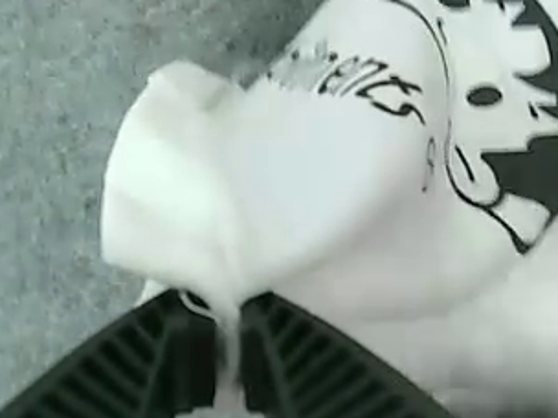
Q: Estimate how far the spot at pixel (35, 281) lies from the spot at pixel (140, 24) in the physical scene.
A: 10.4 centimetres
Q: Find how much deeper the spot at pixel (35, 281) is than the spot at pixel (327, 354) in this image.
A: 19.1 centimetres
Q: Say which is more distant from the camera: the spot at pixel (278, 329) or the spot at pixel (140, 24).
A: the spot at pixel (140, 24)
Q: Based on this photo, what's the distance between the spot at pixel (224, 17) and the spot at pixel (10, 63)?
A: 8.6 centimetres
